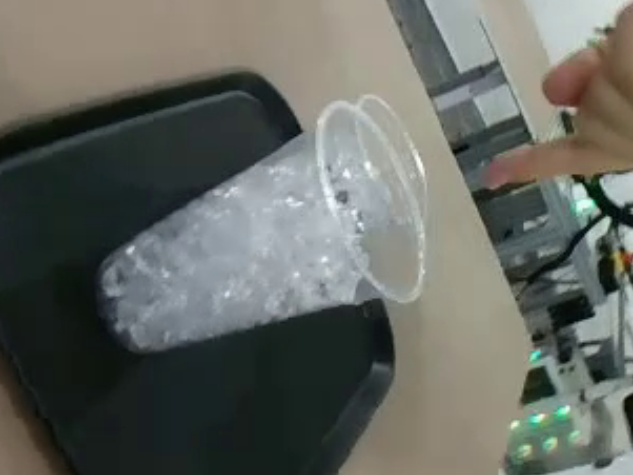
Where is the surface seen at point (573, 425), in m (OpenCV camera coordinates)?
(0.947, 0.699, 2.661)

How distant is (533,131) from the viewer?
7.456ft

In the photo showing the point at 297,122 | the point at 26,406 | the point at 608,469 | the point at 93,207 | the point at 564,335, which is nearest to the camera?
the point at 26,406

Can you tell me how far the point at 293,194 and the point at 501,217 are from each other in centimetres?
274.1

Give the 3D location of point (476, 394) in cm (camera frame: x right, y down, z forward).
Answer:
(16.2, 16.0, 75.7)

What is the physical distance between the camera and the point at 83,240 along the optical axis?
0.376 metres

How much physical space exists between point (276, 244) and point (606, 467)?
709mm

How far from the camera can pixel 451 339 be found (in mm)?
747

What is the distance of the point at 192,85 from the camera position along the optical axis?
0.482 meters

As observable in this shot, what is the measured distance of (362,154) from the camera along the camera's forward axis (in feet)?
1.136

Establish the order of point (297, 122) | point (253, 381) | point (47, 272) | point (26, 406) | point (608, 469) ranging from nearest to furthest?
point (26, 406), point (47, 272), point (253, 381), point (297, 122), point (608, 469)

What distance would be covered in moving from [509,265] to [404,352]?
216.6 centimetres

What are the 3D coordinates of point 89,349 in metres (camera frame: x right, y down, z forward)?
(-0.111, 0.053, 0.357)

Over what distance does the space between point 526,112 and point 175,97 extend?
6.558ft

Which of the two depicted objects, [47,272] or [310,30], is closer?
[47,272]

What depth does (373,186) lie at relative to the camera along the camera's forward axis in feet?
1.157

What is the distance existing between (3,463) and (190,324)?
11.0 cm

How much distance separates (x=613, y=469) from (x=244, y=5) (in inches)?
26.38

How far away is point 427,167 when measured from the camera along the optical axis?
0.862 meters

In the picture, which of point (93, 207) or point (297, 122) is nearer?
point (93, 207)

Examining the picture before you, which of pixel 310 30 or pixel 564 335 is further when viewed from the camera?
pixel 564 335

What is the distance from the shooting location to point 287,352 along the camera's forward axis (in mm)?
496

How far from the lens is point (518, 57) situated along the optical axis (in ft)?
7.965
